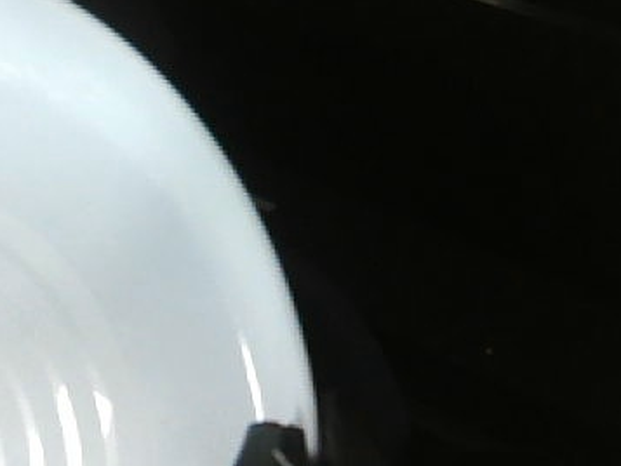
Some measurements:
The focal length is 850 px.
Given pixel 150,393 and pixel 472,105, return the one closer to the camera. pixel 150,393
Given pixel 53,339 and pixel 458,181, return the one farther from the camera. pixel 458,181
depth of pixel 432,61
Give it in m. about 0.203 m
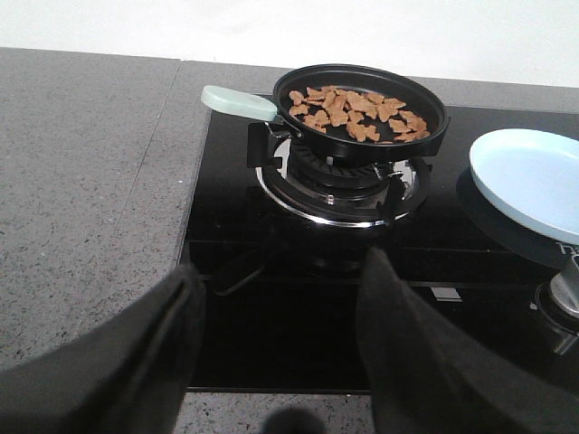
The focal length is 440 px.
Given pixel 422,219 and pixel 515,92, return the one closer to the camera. pixel 422,219
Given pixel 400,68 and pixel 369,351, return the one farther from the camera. pixel 400,68
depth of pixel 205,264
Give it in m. about 0.367 m
